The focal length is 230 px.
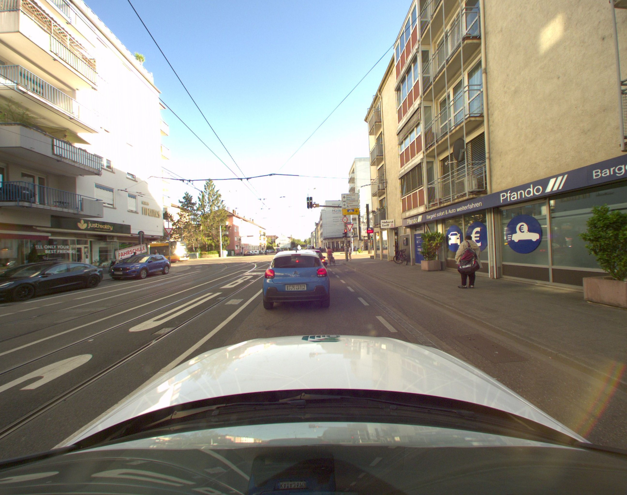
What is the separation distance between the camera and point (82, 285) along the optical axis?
37.9 feet

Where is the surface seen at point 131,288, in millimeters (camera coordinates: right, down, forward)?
(-8374, 1902, 10523)

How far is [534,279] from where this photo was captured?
690 centimetres

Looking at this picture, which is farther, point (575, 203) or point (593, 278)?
point (575, 203)

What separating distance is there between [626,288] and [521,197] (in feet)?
10.4

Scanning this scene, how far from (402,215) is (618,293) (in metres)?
10.6

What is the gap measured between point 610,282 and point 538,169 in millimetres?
3593

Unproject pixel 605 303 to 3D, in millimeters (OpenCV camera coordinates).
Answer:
(5560, 1102, 4533)

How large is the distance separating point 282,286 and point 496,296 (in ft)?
17.2

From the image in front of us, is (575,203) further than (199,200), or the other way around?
(199,200)

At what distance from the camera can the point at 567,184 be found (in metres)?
5.44

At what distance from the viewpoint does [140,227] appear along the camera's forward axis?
68.8 ft

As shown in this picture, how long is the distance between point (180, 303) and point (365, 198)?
60027mm

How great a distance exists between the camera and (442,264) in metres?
11.5

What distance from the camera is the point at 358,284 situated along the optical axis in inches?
377

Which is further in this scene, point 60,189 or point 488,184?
point 60,189

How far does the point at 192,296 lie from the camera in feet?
26.5

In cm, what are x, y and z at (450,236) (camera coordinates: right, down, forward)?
(616, -47, 1092)

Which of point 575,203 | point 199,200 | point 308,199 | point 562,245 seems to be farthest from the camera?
point 199,200

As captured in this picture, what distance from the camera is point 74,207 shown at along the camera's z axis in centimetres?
1522

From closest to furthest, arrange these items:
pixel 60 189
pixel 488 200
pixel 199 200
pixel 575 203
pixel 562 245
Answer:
1. pixel 562 245
2. pixel 488 200
3. pixel 575 203
4. pixel 60 189
5. pixel 199 200

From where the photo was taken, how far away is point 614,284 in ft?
14.4

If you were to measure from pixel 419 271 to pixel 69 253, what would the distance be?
2199cm
